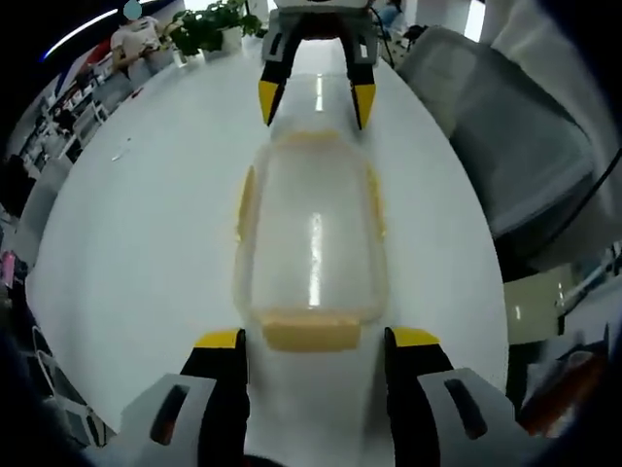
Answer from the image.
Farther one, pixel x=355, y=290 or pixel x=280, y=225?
Pixel x=280, y=225.

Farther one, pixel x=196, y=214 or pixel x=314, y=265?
Pixel x=196, y=214.

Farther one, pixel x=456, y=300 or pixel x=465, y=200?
Pixel x=465, y=200.

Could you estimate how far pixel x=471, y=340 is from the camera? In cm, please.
11.9 cm.

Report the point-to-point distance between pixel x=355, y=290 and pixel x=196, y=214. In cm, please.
15.9 cm.

